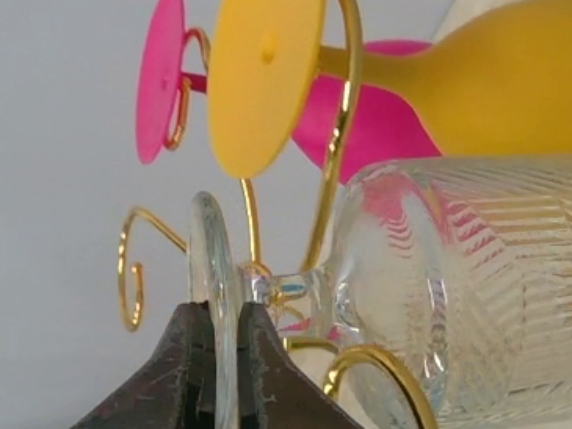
Can you tell how far the spot at pixel 467,116 is from the camera (centimetres)? -> 21.3
Tell me how far into the scene the spot at pixel 177,370 sits, measured from the camera. In centimetres, please. -> 10.0
The spot at pixel 275,64 — depth (centimetres)? -> 18.3
camera to the spot at pixel 381,246 longer than camera to the spot at pixel 184,392? -> yes
Depth-wise, which is further back, the spot at pixel 149,146 or the spot at pixel 525,232? -> spot at pixel 149,146
